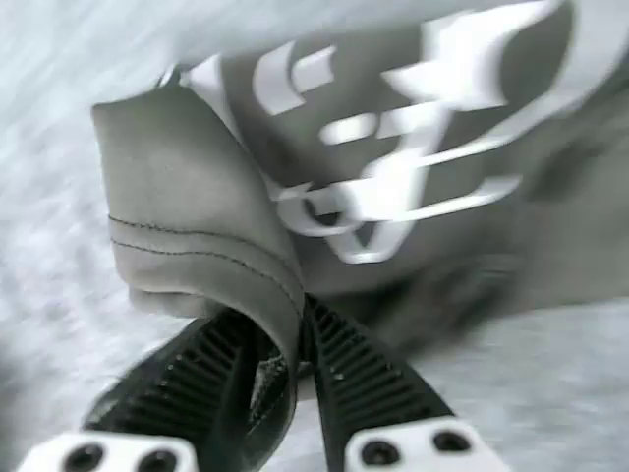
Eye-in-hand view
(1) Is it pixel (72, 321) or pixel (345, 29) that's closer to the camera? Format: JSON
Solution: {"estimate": "pixel (345, 29)"}
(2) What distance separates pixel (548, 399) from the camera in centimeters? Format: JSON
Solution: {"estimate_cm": 20}
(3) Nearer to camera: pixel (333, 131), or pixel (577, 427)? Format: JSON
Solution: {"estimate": "pixel (333, 131)"}
